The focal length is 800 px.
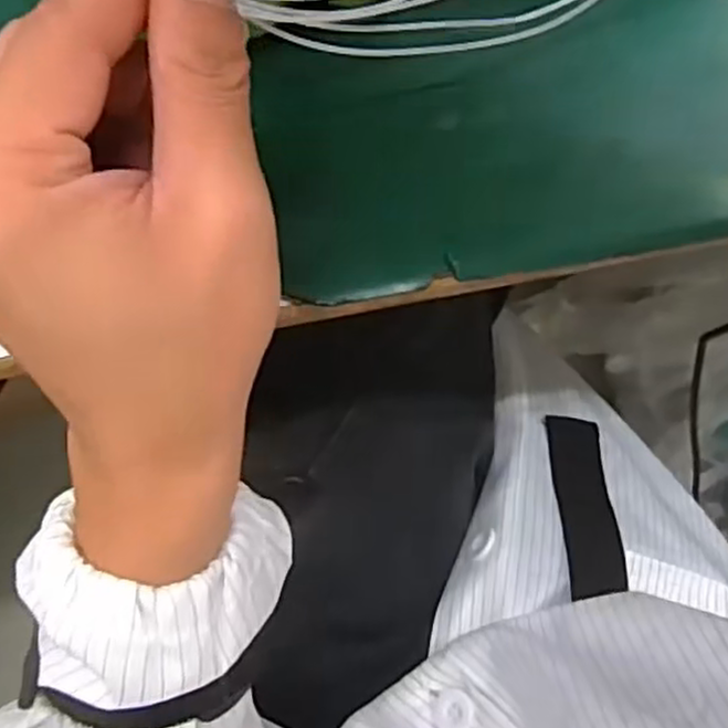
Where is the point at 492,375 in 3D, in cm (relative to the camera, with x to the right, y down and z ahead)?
(7.1, 0.7, 44.0)

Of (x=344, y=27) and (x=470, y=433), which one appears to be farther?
(x=470, y=433)

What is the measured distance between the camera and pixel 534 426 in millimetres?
431

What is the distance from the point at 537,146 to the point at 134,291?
0.548ft

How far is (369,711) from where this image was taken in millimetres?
352

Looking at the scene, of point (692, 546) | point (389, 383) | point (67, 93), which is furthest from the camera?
point (692, 546)

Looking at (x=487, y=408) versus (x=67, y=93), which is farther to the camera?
(x=487, y=408)

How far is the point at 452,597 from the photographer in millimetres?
395

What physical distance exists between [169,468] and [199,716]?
0.11 m

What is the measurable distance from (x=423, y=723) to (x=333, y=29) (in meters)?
0.27

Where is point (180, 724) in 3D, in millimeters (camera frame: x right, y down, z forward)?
(-61, 120, 258)

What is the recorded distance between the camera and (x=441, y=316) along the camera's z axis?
38.7 centimetres

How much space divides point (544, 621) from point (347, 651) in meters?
0.10

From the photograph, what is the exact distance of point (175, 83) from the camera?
184 mm

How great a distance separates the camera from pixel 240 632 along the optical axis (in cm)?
23.8

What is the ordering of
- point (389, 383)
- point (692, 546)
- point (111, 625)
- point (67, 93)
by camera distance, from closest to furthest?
point (67, 93) < point (111, 625) < point (389, 383) < point (692, 546)

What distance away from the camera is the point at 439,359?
0.39 meters

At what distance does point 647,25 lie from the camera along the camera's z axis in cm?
28.0

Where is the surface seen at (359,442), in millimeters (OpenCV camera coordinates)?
(-2, 38, 383)

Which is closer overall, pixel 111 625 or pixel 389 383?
pixel 111 625

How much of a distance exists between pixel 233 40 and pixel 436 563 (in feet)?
0.92

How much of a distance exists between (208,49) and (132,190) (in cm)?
3.5

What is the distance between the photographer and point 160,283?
0.17 m
